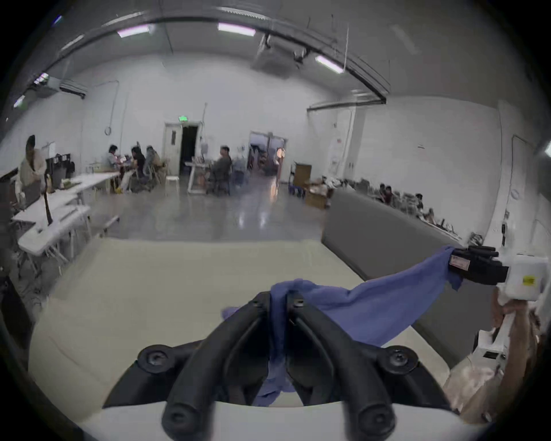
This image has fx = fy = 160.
- Guess how far the surface at (275, 231) is from the lens.
- 9.0 ft
- How far away from the viewer does the surface at (354, 224) sit?
- 3.6 ft
- How much distance separates the camera from the surface at (184, 112)?
- 15.4 ft
